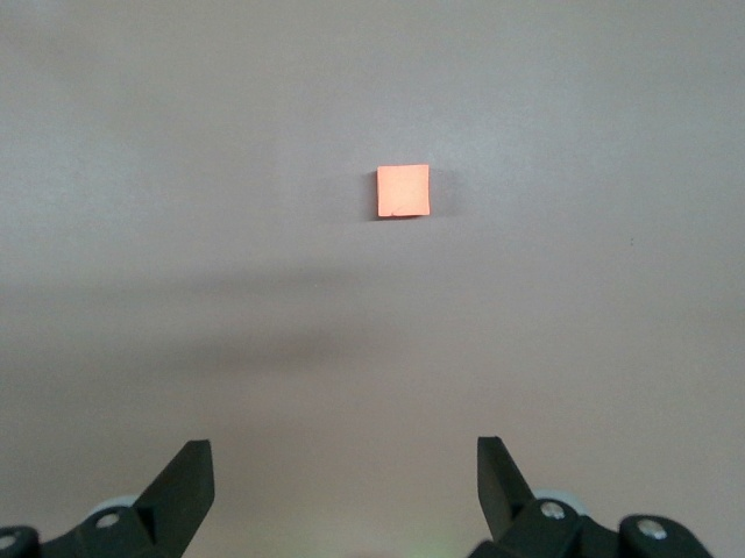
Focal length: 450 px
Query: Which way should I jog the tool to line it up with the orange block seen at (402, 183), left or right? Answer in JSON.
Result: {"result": "right"}
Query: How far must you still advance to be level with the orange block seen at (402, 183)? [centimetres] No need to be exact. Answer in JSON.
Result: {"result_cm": 39}
